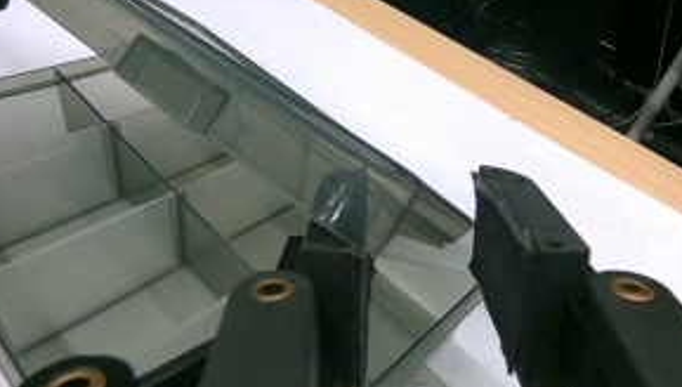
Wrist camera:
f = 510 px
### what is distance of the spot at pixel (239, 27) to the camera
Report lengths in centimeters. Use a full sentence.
Seen from the camera, the spot at pixel (239, 27) lies at a depth of 37.2 centimeters.

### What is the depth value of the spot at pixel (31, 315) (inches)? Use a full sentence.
From the viewpoint of this photo, the spot at pixel (31, 315) is 6.8 inches away.

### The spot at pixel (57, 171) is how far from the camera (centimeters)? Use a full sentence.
The z-distance from the camera to the spot at pixel (57, 171) is 20.4 centimeters.

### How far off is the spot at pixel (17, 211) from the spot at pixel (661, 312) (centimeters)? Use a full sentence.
The Euclidean distance from the spot at pixel (661, 312) to the spot at pixel (17, 211) measures 21.4 centimeters.

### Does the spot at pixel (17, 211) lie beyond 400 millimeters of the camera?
Nope

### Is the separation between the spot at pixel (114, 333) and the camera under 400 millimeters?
Yep

